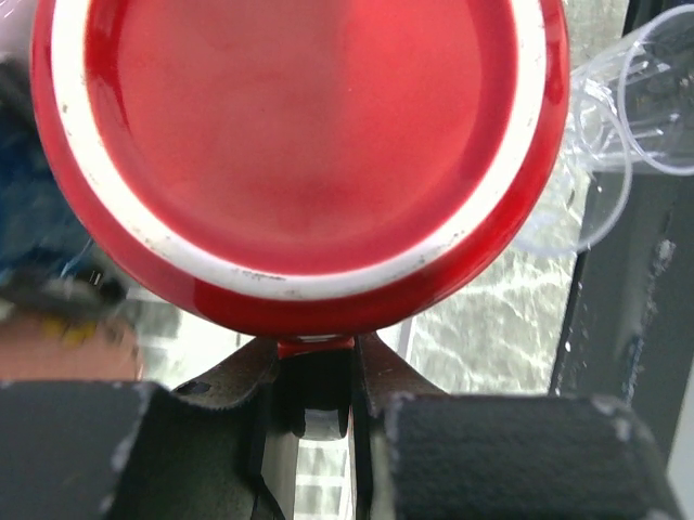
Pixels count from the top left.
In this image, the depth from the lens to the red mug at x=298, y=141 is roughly 0.068m.
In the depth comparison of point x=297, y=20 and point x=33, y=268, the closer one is point x=297, y=20.
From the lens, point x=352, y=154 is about 0.068m away.
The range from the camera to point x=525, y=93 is 0.065m.
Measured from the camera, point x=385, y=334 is 0.305m away.
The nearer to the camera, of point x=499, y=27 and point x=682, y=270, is point x=499, y=27.
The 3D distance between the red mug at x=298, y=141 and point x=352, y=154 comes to 0.009m.
